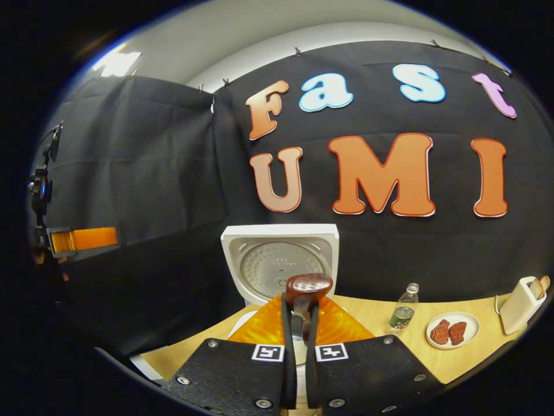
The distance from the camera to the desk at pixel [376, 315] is 470 mm.
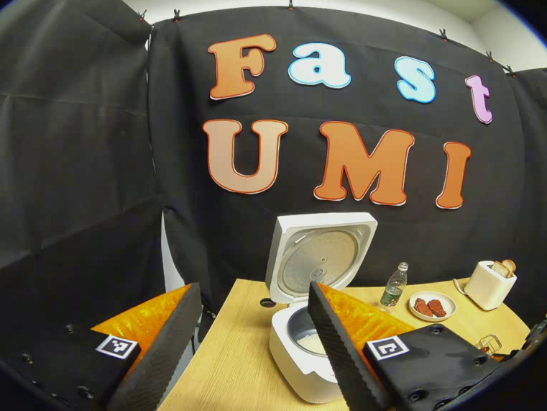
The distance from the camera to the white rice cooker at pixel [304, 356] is 334 mm.
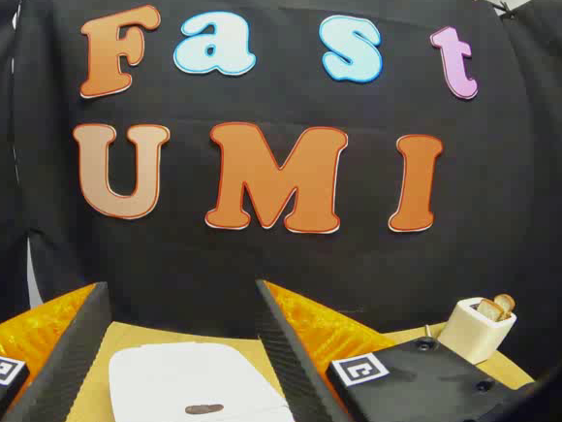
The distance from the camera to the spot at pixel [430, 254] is 880 mm.
